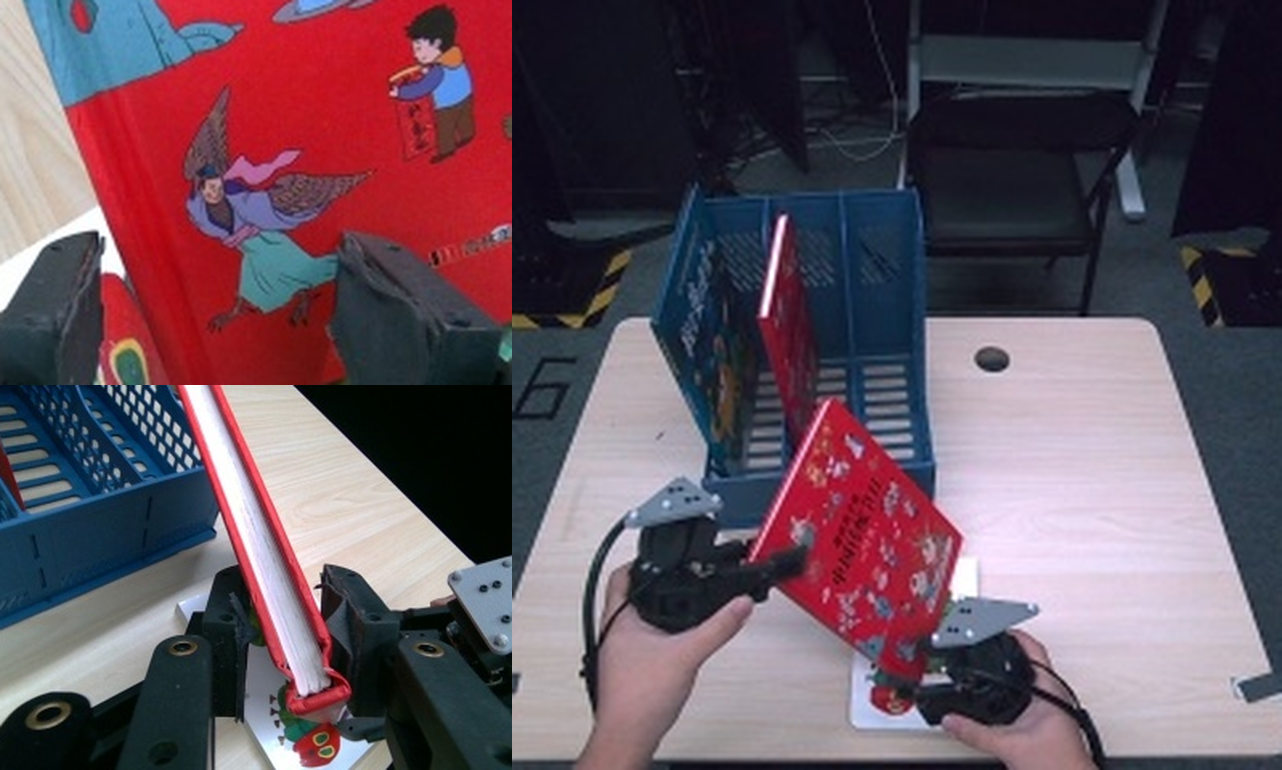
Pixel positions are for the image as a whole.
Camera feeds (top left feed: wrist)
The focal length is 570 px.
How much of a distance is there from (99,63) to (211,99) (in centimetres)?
1.9

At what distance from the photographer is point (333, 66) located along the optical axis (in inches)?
3.86

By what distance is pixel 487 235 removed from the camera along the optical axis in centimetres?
10.8

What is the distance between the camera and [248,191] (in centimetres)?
9.7

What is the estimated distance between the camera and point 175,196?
3.69 inches

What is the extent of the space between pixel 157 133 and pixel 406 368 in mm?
51

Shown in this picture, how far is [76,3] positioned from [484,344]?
3.32 inches

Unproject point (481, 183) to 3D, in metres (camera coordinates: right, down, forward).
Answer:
(0.039, -0.001, 0.107)

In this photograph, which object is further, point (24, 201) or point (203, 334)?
point (24, 201)

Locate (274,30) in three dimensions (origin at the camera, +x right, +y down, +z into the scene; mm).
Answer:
(2, -26, 95)

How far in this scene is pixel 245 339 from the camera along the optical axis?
0.099 meters

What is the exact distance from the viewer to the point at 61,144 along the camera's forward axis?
18.2 centimetres

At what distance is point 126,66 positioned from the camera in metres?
0.090

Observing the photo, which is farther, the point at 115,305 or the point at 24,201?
the point at 24,201

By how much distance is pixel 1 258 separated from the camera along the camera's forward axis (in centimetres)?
15.7

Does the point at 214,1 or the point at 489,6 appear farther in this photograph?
the point at 489,6
